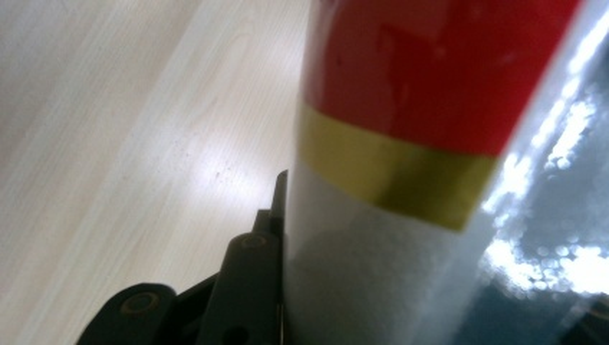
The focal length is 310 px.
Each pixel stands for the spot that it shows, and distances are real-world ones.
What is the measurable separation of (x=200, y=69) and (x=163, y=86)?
0.148 ft

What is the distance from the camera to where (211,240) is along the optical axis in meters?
0.41

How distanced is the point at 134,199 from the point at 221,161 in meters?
0.12

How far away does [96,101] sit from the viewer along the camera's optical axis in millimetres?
191

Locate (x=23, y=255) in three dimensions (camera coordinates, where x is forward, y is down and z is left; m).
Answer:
(0.183, 0.049, 0.165)

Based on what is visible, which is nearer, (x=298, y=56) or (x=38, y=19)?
(x=38, y=19)

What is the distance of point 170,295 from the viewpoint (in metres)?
0.06

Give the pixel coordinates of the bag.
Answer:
(431, 144)

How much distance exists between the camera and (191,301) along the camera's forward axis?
0.225 ft

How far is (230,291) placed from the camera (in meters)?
0.06

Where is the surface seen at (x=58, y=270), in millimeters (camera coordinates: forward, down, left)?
(209, 67, 166)

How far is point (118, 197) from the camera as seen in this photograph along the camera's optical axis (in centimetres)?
23.5

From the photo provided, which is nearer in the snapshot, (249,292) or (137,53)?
(249,292)

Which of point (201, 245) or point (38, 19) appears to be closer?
point (38, 19)

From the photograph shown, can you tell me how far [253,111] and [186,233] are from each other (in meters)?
0.17

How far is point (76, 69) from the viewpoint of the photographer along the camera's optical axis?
6.82 inches

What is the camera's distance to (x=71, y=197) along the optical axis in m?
0.20

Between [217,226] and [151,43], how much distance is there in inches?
10.20
